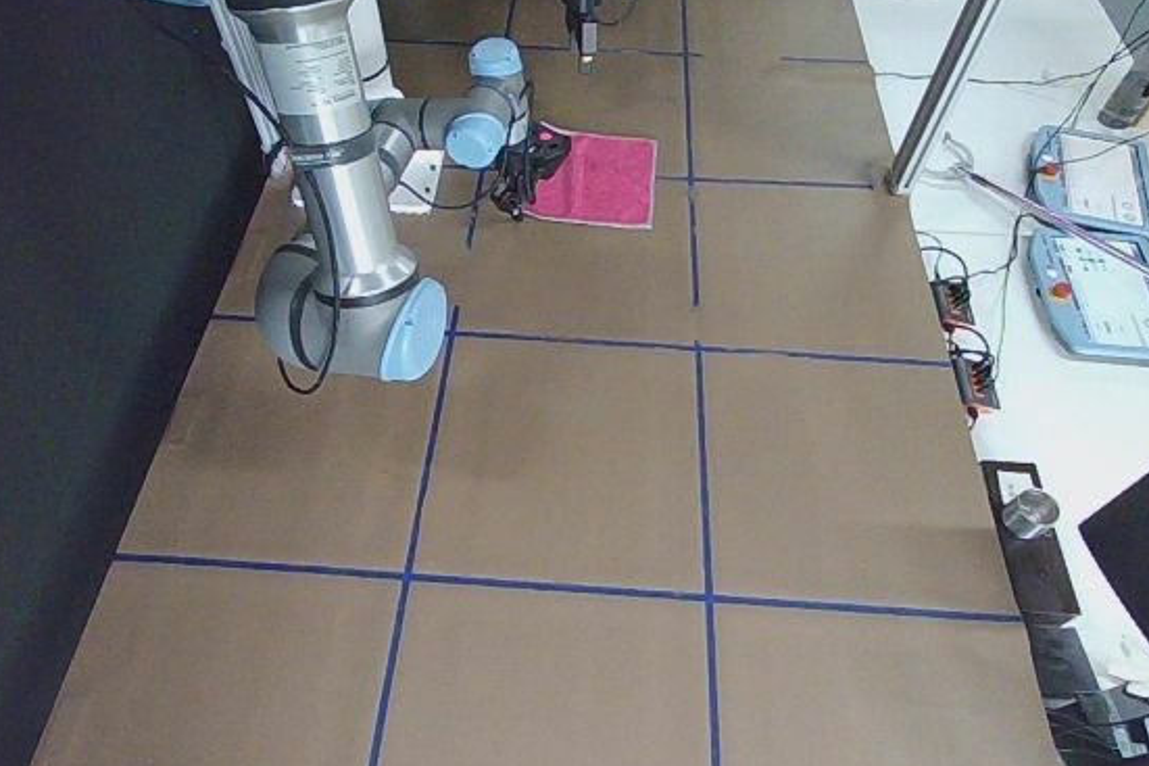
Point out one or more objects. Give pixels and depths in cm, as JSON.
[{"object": "metal cup", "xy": [1029, 514], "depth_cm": 108.5}, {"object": "aluminium frame post", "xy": [966, 53], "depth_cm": 119.1}, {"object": "grabber stick with claw", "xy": [968, 172], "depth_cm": 162.7}]
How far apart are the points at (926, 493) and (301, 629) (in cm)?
87.2
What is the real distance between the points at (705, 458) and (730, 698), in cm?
32.9
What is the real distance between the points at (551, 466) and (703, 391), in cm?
26.9
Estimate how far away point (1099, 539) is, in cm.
99.1
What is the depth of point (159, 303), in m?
1.280
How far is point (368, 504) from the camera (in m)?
1.084
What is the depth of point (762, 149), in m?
1.522
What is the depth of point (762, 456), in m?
1.130
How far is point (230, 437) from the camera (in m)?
1.146
